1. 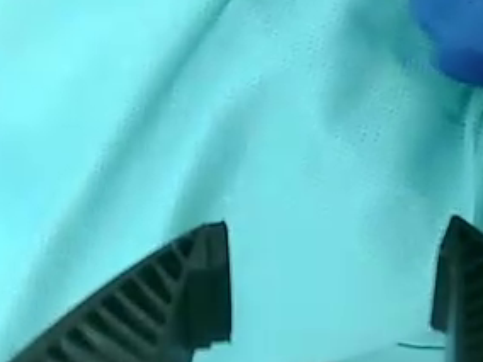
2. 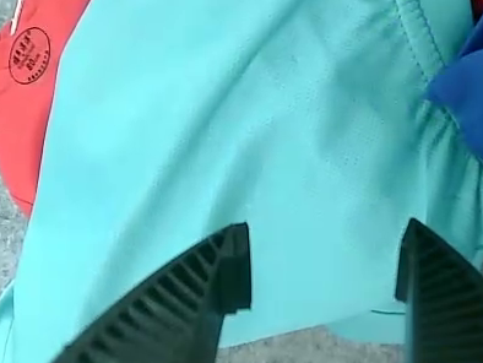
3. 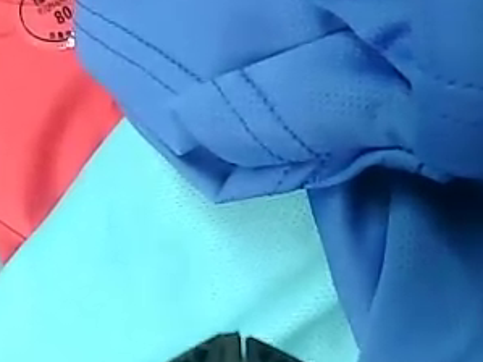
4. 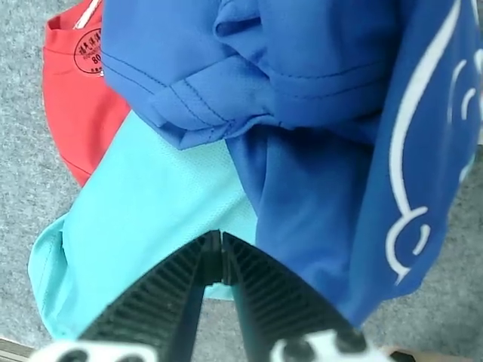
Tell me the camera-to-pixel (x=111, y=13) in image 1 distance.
205mm

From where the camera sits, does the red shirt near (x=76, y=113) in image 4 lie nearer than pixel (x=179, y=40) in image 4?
Nope

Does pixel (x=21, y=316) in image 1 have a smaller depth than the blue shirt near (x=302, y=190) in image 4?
Nope

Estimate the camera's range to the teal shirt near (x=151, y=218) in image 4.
186mm

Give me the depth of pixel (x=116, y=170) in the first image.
202mm

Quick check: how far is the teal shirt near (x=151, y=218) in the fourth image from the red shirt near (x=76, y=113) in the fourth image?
86mm

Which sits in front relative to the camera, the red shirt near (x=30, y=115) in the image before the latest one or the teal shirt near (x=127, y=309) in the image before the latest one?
The teal shirt

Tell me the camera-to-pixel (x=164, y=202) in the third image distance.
196mm

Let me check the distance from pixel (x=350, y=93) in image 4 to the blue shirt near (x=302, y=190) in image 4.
45mm

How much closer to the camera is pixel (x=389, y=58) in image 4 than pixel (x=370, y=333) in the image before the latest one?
42mm

